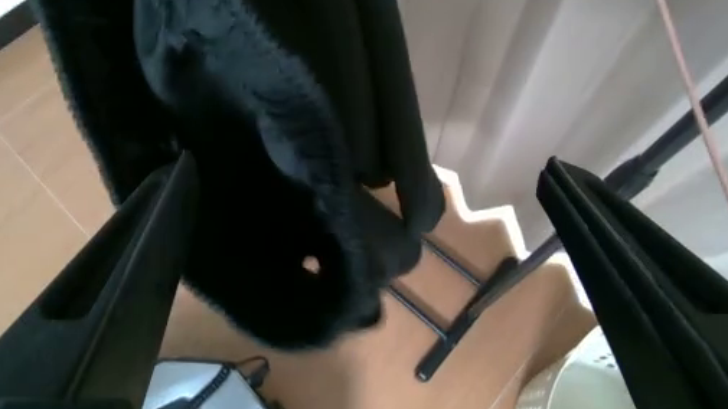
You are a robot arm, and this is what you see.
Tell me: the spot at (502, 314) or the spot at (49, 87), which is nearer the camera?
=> spot at (502, 314)
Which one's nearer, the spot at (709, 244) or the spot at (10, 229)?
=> spot at (709, 244)
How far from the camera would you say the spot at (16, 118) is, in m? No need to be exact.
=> 1.5
